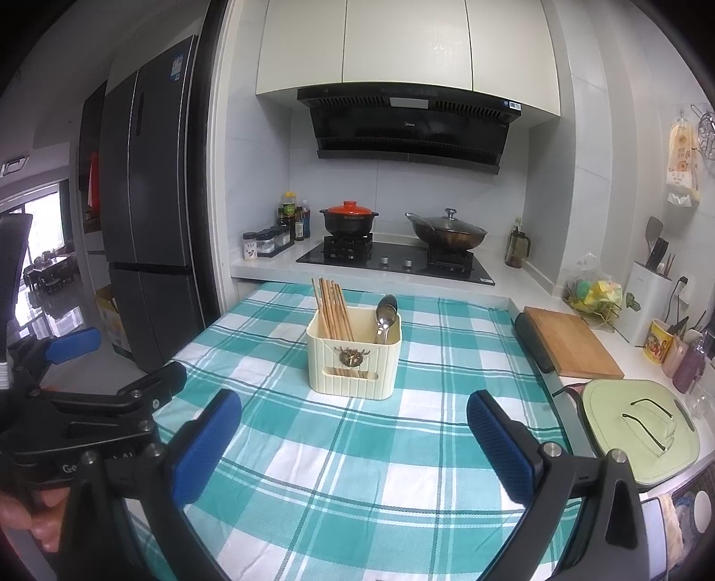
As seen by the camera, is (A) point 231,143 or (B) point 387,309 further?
(A) point 231,143

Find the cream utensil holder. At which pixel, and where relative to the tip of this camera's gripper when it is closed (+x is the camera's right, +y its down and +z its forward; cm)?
[353, 360], offset (0.1, 4.8, 32.1)

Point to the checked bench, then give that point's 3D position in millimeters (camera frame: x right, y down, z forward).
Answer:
(313,469), at (-57, 233, 346)

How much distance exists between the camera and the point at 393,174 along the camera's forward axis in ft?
4.078

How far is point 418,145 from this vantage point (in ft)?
3.475

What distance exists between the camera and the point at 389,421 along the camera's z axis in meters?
0.440

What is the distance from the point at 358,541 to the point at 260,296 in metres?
0.771

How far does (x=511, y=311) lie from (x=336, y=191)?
1027mm

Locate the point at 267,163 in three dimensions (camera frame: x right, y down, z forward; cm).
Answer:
(-39.4, -67.8, 110.7)

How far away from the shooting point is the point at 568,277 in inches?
31.05

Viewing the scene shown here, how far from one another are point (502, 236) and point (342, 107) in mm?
1003

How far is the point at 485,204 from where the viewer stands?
47.09 inches

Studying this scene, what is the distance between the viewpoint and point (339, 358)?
454 mm

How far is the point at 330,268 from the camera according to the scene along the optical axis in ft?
3.194

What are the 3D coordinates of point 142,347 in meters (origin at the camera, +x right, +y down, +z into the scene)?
(-1.295, 0.239, 1.321)

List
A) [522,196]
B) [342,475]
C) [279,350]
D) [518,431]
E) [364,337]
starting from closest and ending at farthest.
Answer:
[518,431] → [342,475] → [364,337] → [279,350] → [522,196]

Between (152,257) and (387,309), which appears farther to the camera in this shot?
(152,257)

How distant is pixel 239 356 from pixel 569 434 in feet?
2.302

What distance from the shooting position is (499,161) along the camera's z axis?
1.084 metres
